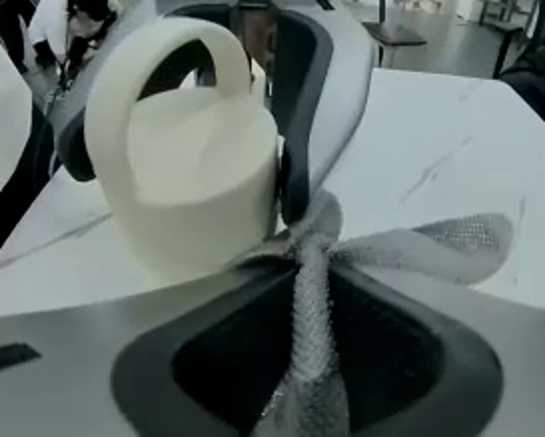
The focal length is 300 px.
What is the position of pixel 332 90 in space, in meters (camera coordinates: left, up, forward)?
(-0.021, 0.046, 0.101)

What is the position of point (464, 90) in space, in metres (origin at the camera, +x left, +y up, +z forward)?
(-0.350, 0.214, 0.443)

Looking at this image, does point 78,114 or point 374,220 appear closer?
point 78,114

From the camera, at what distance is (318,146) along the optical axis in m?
0.093

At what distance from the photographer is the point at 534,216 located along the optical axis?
0.903ft

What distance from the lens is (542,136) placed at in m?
0.355

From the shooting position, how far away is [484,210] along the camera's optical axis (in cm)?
28.8

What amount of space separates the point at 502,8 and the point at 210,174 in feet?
14.278

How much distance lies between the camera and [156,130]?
0.283ft

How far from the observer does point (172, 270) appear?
0.105 m

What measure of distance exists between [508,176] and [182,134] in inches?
15.54

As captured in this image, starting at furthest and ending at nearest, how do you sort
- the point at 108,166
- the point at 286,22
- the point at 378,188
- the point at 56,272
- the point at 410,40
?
the point at 410,40, the point at 378,188, the point at 56,272, the point at 286,22, the point at 108,166

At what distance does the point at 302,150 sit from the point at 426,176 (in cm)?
28.9

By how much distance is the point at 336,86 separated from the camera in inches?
4.00

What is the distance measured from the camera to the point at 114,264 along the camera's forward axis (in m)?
0.265

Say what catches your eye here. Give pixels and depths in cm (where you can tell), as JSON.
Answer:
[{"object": "handle", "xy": [112, 122], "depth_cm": 7.4}, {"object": "cloth", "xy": [306, 358]}]

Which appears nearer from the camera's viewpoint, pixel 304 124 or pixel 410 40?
pixel 304 124

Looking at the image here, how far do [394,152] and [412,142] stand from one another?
0.037 meters
